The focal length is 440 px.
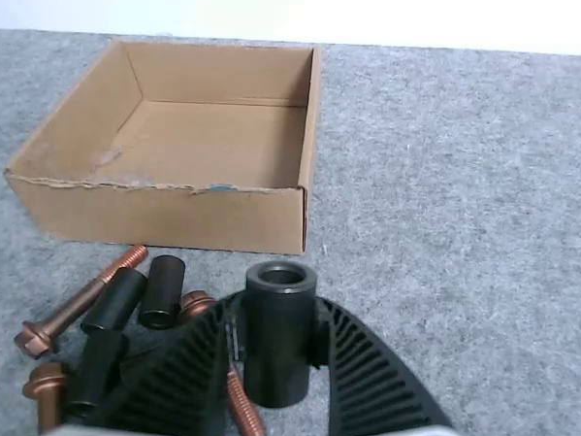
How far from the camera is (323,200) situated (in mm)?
275

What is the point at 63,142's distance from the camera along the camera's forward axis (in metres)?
0.26

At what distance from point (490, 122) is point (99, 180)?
282 mm

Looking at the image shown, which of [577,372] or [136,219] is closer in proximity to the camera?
[577,372]

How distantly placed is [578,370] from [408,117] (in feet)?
0.68

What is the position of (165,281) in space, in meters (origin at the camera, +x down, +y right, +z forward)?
(0.031, -0.062, 0.219)

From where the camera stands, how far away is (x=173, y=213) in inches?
8.81

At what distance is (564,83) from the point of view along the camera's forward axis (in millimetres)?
366

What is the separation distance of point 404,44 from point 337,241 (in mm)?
259

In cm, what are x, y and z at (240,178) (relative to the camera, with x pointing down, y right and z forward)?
(-2.6, -3.3, 28.9)

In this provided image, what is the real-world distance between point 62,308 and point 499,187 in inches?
10.24

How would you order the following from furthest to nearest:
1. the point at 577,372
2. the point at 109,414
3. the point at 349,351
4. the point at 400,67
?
the point at 400,67 → the point at 577,372 → the point at 349,351 → the point at 109,414

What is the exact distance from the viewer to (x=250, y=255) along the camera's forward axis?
0.804ft

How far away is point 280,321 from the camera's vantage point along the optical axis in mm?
117

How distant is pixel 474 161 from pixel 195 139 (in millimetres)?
197

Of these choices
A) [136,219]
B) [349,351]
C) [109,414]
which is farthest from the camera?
[136,219]

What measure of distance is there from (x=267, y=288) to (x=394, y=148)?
0.22 m

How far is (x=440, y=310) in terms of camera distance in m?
0.22

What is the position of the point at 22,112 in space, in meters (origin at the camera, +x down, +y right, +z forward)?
(-0.084, -0.212, 0.355)

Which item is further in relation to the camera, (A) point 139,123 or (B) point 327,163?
(A) point 139,123

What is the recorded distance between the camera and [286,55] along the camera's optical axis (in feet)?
1.03

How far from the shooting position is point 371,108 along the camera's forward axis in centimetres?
34.6
